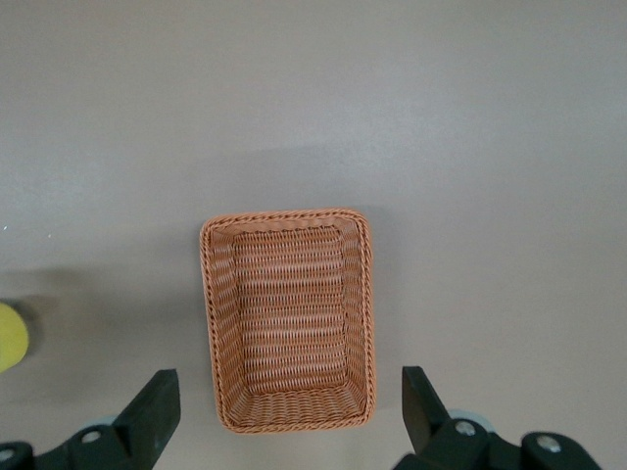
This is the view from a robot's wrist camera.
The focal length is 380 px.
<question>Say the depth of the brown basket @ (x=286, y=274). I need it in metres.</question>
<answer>0.608 m</answer>
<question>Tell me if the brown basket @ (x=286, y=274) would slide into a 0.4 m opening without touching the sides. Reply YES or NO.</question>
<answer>YES</answer>
